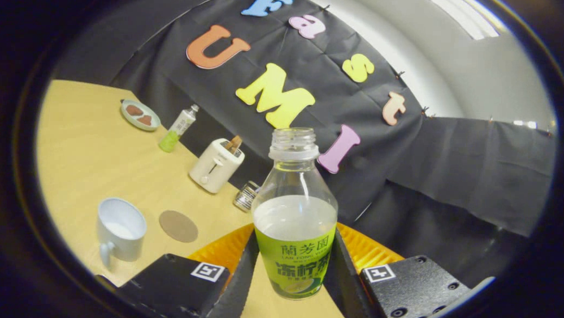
Prompt: Where along the depth axis is the point at (242, 71), counting from the camera (millimeters)? Just the number.
Response: 775

Prompt: From the camera, how far is the point at (273, 267) (millimeters)? Just the number.
Response: 110

Prompt: At what distance from the camera does the point at (409, 98) appear (millimeters)? Just the number.
Response: 950

